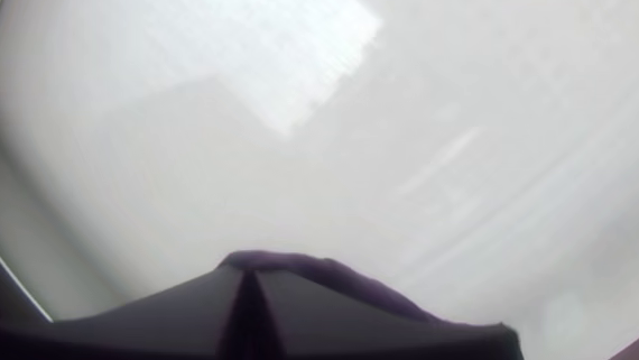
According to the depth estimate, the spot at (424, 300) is 57.8 centimeters from the camera.
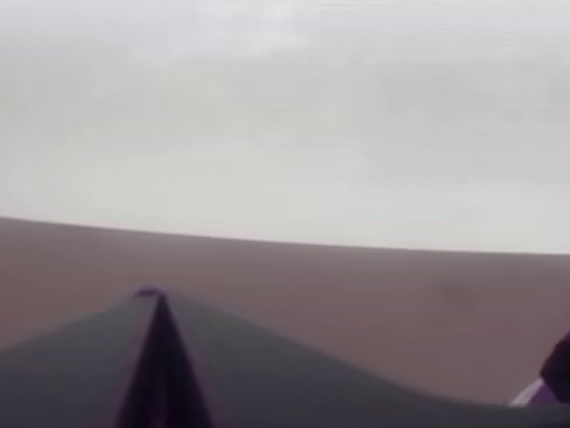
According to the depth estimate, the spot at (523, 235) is 62.2 centimeters from the camera.
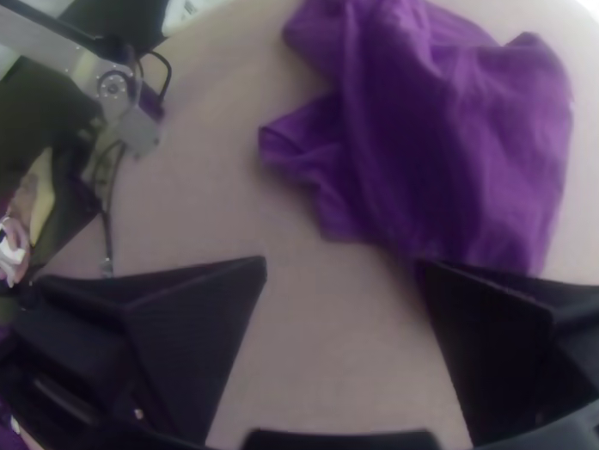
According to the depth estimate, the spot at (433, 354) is 17.6 centimeters from the camera.
